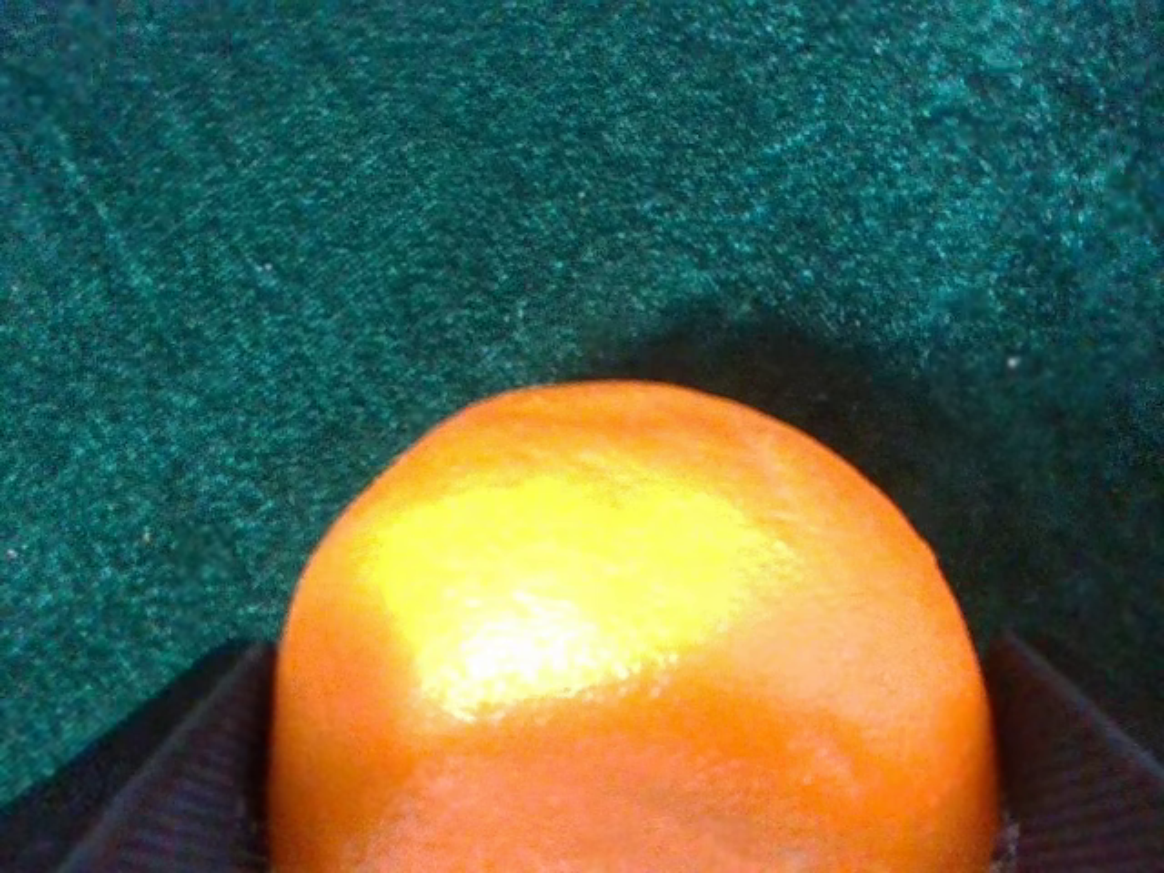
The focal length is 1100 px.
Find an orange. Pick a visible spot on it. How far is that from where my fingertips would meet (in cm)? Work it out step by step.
Where the fingertips would meet: at (623, 712), depth ≈ 12.4 cm
Orange: at (621, 628), depth ≈ 9.3 cm
Forward = object depth − fingertip depth = 9.3 − 12.4 = -3.1 cm
Right of the fingertips ≈ -0.1 cm
Down from the fingertips ≈ -1.4 cm
Distance = √(forward² + right² + down²) = √((-3.1)² + (-0.1)² + (-1.4)²) = 3.4 cm
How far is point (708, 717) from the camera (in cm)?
9.2
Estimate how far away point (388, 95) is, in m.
0.146
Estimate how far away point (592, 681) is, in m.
0.093
